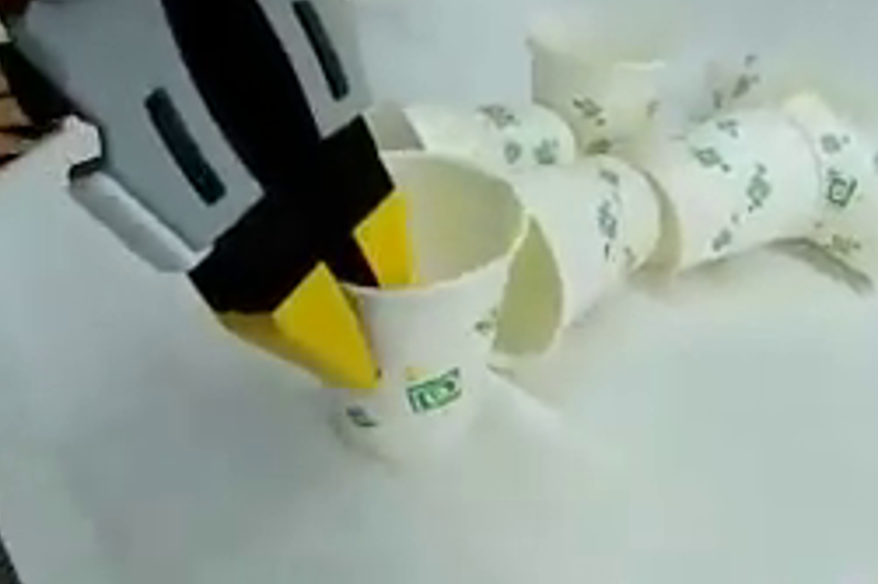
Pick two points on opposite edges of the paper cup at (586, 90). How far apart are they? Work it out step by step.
Actual size ≈ 6.4 cm
Edges: (533, 90), (666, 90)
Size in the image = 666 - 533 = 133 px
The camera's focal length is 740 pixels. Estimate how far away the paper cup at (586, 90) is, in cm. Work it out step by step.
Depth = focal length * actual size / size in the image = 740 * 6.4 / 133 = 35.6 cm
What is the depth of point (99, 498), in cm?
22.4
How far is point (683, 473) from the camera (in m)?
0.25
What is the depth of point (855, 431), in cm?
26.0
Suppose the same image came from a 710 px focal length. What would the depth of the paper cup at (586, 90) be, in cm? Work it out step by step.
Depth = focal length * actual size / size in the image = 710 * 6.4 / 133 = 34.2 cm
